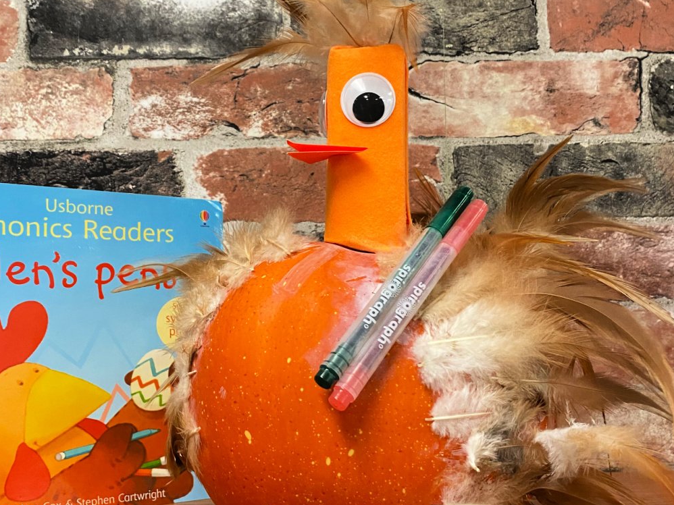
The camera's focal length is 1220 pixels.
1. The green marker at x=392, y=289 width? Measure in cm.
0.8 centimetres.
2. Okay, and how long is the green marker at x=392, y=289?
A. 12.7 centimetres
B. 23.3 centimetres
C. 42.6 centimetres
A
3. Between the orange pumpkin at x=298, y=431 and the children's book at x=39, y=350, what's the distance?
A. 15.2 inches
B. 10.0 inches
B
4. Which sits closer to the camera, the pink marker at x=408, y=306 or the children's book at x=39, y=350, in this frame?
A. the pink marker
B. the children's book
A
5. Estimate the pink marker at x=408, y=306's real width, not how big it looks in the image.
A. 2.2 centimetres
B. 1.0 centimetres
B
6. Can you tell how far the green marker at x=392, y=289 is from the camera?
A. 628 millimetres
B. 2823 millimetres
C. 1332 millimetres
A
